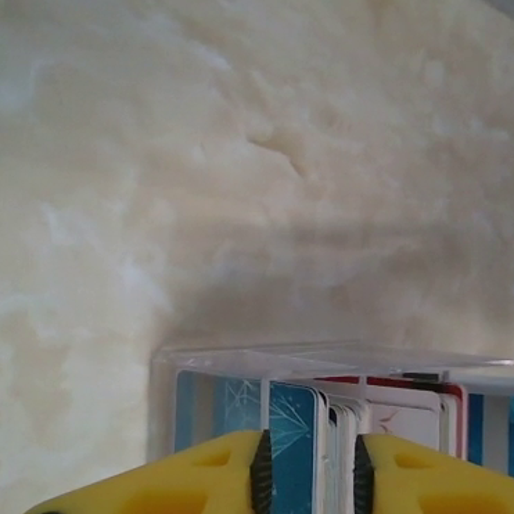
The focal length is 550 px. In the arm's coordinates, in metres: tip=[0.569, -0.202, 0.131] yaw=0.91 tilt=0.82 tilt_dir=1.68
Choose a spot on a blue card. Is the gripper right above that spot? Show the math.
Blue card: at (215, 406)
Spot straight below the gripper: (113, 382)
Offset right in the picture: about 0.024 m
Offset up in the picture: about -0.006 m
Picture right, in the arm's axes = (cos(yaw), sin(yaw)) = (cos(0.91), sin(0.91)) = (0.614, 0.790)
Picture up, in the arm's axes = (-sin(yaw), cos(yaw)) = (-0.790, 0.614)
Move = offset right * picture right + offset up * picture up = 0.024 * (0.614, 0.790) + (-0.006) * (-0.790, 0.614) = (0.019, 0.015) m
Target = tip + move = (0.569, -0.202) + (0.019, 0.015) = (0.588, -0.187) m
Length of the move = sqrt(0.019^2 + 0.015^2) = 0.024 m
Lined up (within 0.02 m)? 0.024 >= 0.02, so no
